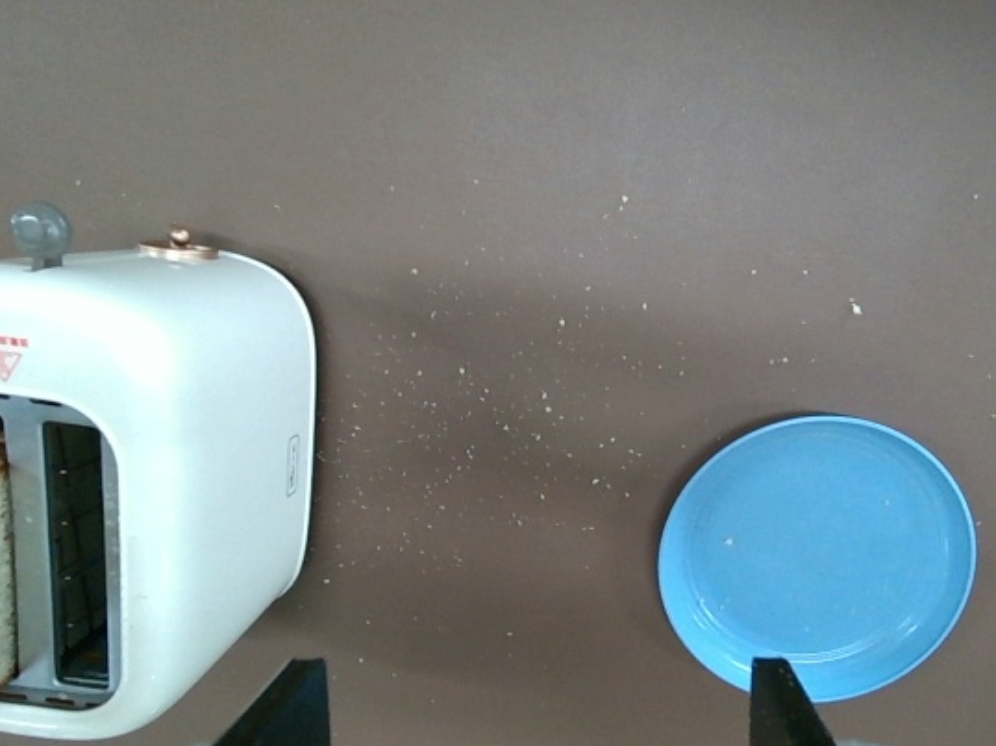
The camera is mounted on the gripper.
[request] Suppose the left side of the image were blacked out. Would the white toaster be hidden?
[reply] Yes
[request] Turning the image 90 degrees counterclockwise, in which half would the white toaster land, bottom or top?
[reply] Bottom
